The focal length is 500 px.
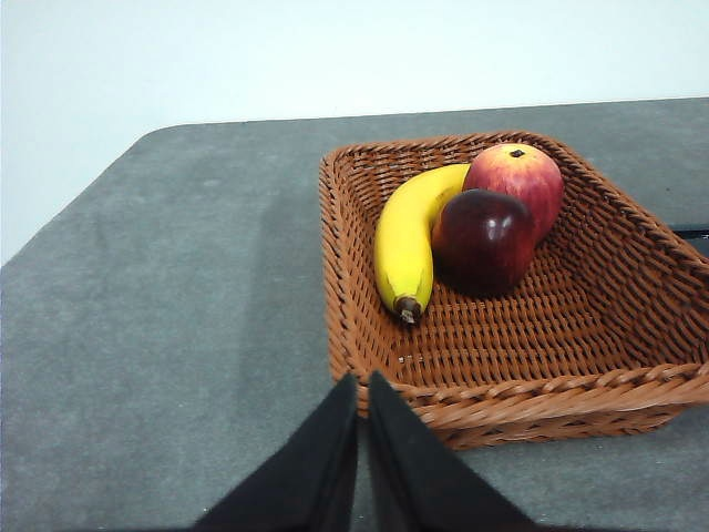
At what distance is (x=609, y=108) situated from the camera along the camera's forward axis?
69.3cm

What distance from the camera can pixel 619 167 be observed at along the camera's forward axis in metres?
0.518

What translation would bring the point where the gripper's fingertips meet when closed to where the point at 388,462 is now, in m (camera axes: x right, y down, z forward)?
(0.004, 0.005, -0.034)

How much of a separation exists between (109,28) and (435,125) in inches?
16.97

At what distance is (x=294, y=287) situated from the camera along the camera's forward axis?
0.363 metres

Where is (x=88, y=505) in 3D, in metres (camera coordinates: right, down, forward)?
(-0.123, 0.108, 0.226)

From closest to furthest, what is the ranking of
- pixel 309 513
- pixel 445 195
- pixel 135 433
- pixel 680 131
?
1. pixel 309 513
2. pixel 135 433
3. pixel 445 195
4. pixel 680 131

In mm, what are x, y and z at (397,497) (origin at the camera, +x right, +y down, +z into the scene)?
(6, 37, 82)

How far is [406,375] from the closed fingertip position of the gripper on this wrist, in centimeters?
15.3

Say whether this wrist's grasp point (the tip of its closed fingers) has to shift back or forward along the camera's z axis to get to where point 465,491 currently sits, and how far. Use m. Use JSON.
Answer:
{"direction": "back", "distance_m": 0.050}

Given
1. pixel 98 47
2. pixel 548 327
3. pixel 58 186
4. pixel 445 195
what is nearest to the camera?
pixel 548 327

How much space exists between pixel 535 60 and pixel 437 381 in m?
0.571

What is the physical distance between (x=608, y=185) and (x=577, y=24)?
1.413 feet

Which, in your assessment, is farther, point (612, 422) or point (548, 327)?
point (548, 327)

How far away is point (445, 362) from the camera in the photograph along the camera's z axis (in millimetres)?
278

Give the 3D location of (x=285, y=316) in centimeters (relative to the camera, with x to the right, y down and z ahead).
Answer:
(-5.2, 3.4, 33.6)

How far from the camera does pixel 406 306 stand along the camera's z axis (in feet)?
0.904

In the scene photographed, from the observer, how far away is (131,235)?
0.441m

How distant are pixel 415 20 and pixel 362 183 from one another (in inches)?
13.38

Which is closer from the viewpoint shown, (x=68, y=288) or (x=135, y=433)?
(x=135, y=433)

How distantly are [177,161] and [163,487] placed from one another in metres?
0.446

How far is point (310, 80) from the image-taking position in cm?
68.5

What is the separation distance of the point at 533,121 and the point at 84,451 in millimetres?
616

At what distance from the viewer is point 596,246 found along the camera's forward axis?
12.79 inches

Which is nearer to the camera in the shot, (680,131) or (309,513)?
(309,513)

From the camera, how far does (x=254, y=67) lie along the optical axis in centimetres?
67.1

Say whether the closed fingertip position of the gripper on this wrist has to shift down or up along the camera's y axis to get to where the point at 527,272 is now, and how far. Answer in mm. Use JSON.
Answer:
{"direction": "up", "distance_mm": 26}
